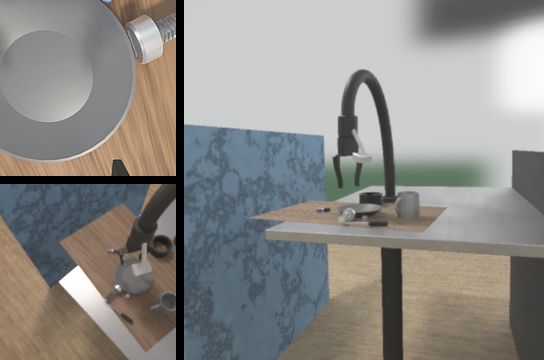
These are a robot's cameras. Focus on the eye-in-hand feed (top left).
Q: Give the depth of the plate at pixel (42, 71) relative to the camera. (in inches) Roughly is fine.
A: 7in
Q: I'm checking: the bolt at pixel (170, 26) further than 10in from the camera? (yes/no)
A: no
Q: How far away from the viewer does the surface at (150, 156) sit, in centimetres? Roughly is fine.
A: 22cm
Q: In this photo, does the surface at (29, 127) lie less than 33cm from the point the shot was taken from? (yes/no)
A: yes
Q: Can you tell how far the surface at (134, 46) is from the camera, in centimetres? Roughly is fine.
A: 17cm
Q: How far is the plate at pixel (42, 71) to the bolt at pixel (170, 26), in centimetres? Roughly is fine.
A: 12cm
